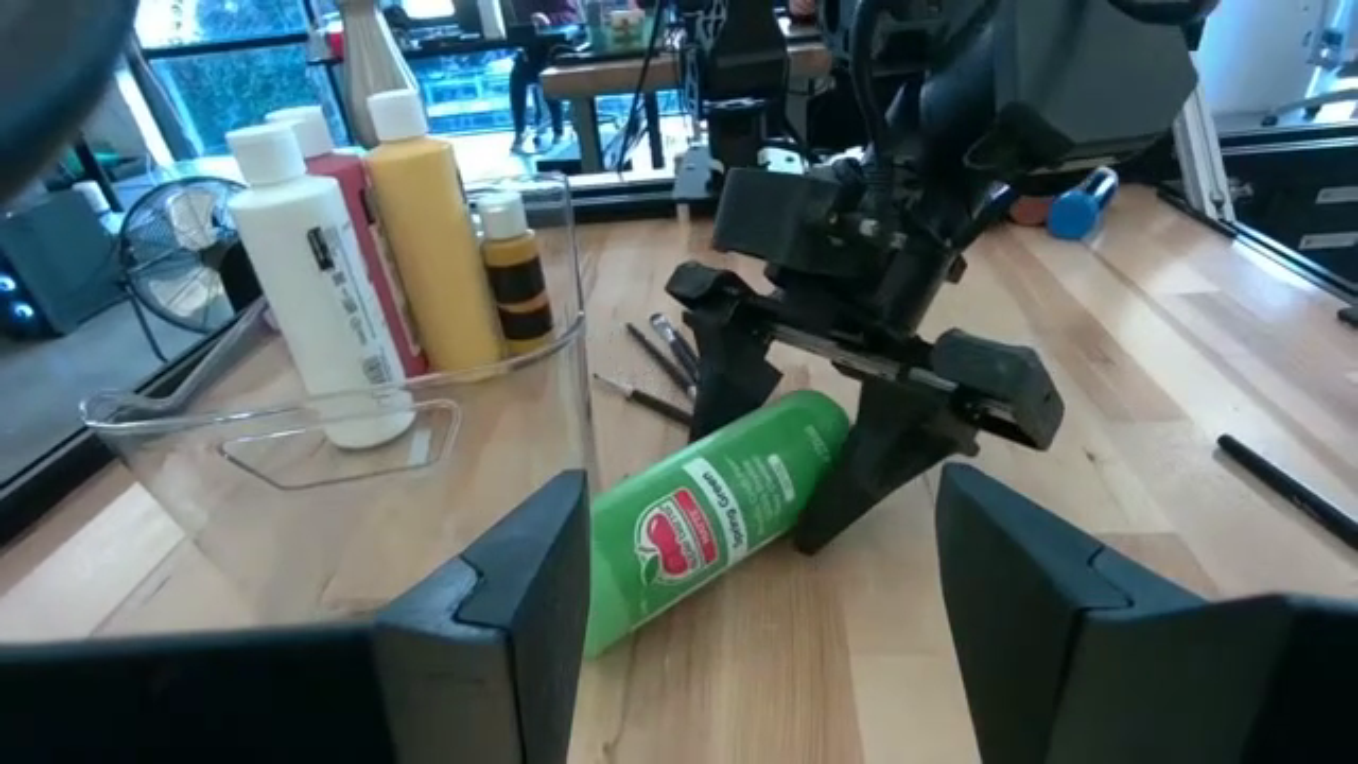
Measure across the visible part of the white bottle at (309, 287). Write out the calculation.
True size ≈ 4.6 cm
Edges: (270, 304), (364, 265)
Apparent size = sqrt((364 - 270)^2 + (304 - 265)^2) = 102 px
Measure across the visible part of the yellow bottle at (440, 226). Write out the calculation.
True size ≈ 4.8 cm
Edges: (386, 241), (470, 219)
Apparent size = sqrt((470 - 386)^2 + (241 - 219)^2) = 87 px
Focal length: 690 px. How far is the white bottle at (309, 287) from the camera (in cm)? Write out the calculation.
Distance = focal length * true size / apparent size = 690 * 4.6 / 102 = 31.1 cm
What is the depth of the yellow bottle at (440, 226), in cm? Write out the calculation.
Distance = focal length * true size / apparent size = 690 * 4.8 / 87 = 38.1 cm
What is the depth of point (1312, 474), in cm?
28.4
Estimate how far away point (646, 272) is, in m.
0.55
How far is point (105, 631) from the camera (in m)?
0.28
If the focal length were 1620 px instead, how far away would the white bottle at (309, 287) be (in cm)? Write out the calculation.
Distance = focal length * true size / apparent size = 1620 * 4.6 / 102 = 73.1 cm
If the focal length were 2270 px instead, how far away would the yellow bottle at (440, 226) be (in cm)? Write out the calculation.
Distance = focal length * true size / apparent size = 2270 * 4.8 / 87 = 125.2 cm
